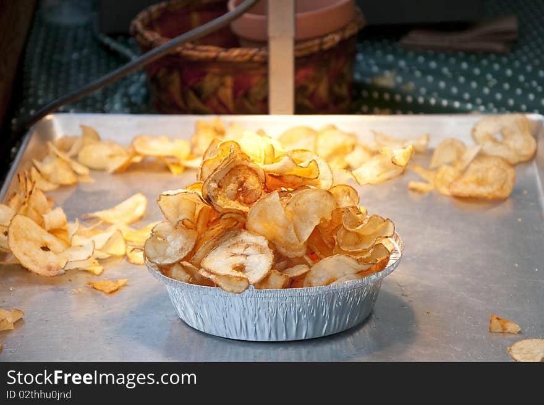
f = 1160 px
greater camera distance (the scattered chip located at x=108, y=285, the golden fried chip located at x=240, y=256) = scattered chip
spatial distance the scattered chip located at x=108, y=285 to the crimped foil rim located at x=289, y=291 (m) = 0.195
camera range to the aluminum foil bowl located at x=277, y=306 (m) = 0.824
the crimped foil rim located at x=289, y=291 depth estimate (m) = 0.816
